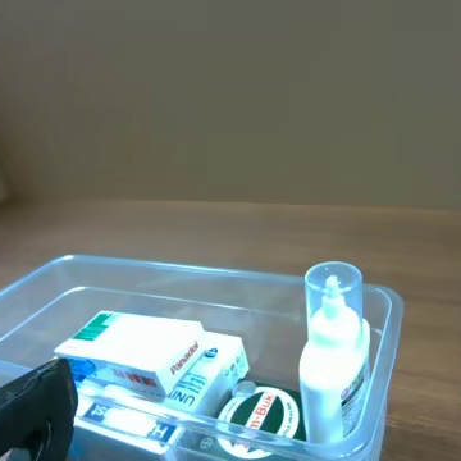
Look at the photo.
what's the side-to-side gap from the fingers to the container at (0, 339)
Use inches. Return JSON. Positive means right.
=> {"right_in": -9.2}
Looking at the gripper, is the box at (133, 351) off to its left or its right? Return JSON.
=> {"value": "left"}
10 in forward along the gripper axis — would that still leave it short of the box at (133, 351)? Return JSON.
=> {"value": false}
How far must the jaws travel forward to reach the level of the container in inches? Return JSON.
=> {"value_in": 7.7}
